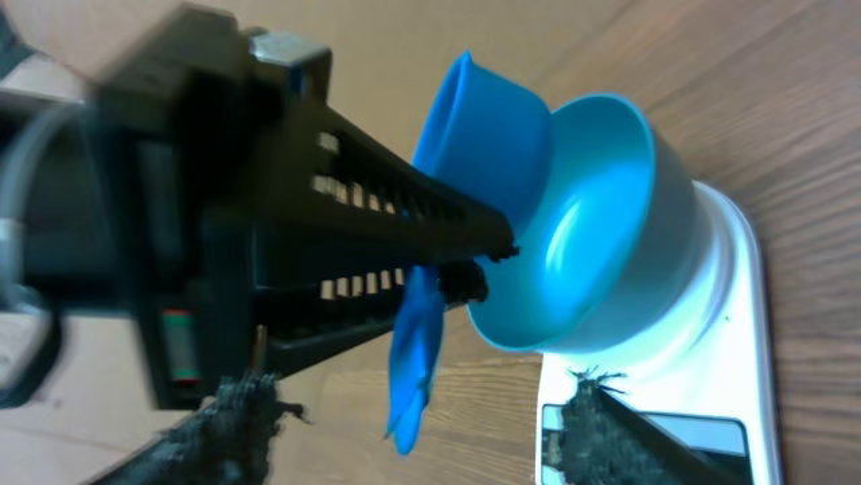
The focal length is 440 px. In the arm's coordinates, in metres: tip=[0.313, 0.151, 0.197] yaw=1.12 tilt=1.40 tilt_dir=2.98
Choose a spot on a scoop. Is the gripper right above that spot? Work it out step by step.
Scoop: at (499, 121)
Going straight down, the gripper lands: below the image
Offset right in the image ≈ 0.025 m
Offset up in the image ≈ 0.097 m
Image right, in the arm's axes = (cos(yaw), sin(yaw)) = (cos(1.12), sin(1.12)) = (0.436, 0.900)
Image up, in the arm's axes = (-sin(yaw), cos(yaw)) = (-0.900, 0.436)
Move = offset right × image right + offset up × image up = 0.025 × (0.436, 0.900) + 0.097 × (-0.900, 0.436) = (-0.076, 0.065) m
New position = tip + move = (0.313, 0.151) + (-0.076, 0.065) = (0.237, 0.216) m
Length of the move = √((-0.076)² + 0.065²) = 0.100 m
Lined up (within 0.02 m)? 0.100 ≥ 0.02, so no
